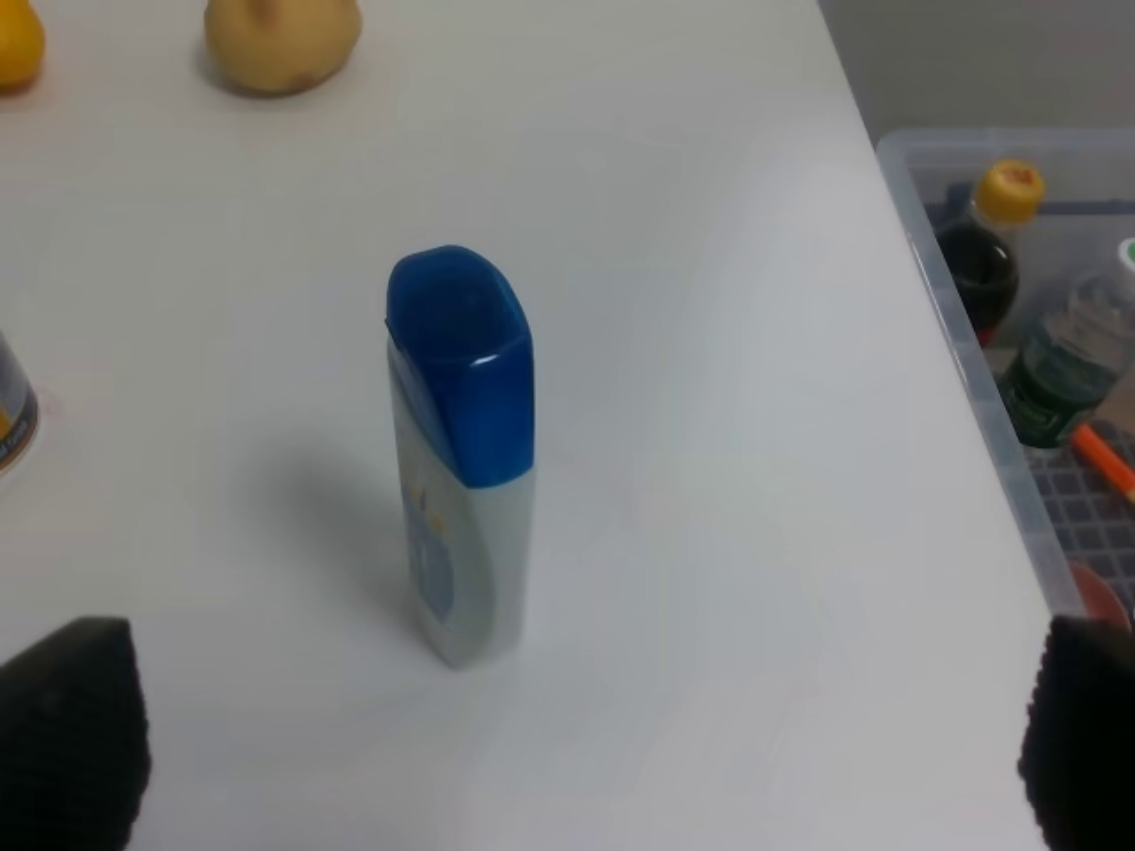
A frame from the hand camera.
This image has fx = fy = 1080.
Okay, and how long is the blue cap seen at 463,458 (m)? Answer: I make the blue cap seen at 463,458 about 0.064 m.
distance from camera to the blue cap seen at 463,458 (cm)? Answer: It's roughly 28.0 cm from the lens.
